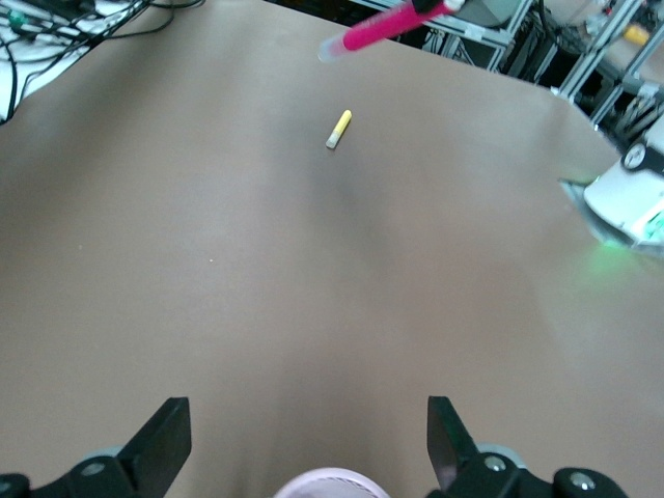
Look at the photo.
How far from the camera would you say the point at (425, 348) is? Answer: Approximately 44.7 centimeters.
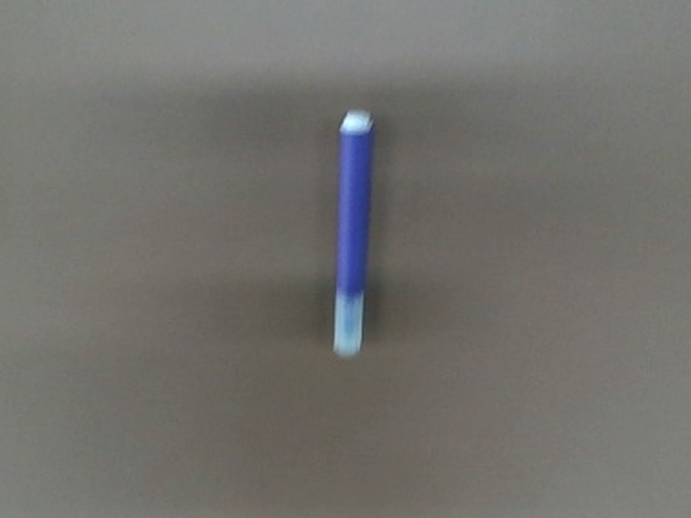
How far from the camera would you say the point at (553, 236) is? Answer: Approximately 37.8 centimeters.
